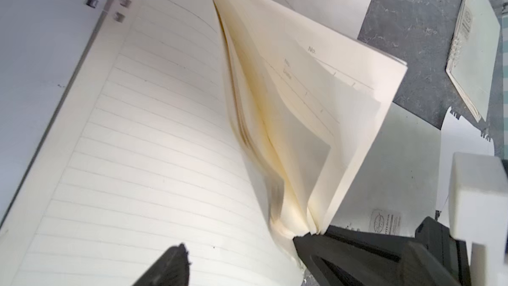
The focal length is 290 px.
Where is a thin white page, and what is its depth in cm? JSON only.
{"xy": [136, 182], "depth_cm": 18.1}
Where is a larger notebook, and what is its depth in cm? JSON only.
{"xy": [221, 115], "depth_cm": 21.9}
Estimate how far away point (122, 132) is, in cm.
17.8
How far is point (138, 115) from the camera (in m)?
0.184
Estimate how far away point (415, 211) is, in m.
0.368
